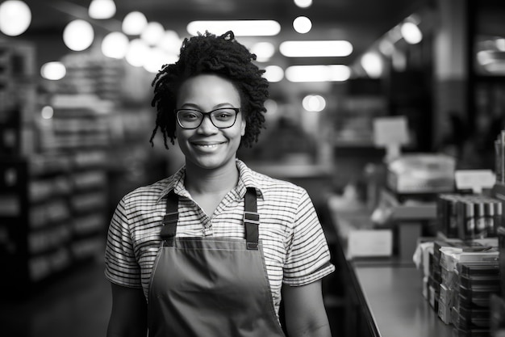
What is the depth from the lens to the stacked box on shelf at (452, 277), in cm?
211.0
